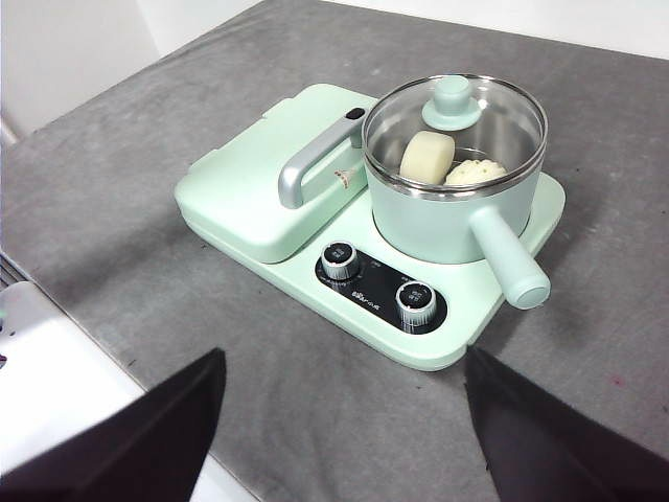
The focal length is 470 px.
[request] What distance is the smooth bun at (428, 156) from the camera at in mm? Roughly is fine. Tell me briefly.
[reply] Close to 425 millimetres.
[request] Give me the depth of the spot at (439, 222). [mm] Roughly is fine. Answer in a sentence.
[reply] Its depth is about 387 millimetres.
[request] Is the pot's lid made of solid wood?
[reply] No, the pot's lid is clear, with a rim and a knob on top.
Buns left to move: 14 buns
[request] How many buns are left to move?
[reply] There are 14 buns left to move.
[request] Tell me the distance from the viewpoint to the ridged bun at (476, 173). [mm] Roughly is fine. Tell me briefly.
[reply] Somewhere near 403 millimetres.
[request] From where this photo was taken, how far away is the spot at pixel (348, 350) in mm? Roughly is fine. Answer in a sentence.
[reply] It's roughly 446 millimetres from the lens.
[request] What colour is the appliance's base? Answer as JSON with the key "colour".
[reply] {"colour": "light green"}
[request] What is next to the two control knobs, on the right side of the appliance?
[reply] A pot with a handle
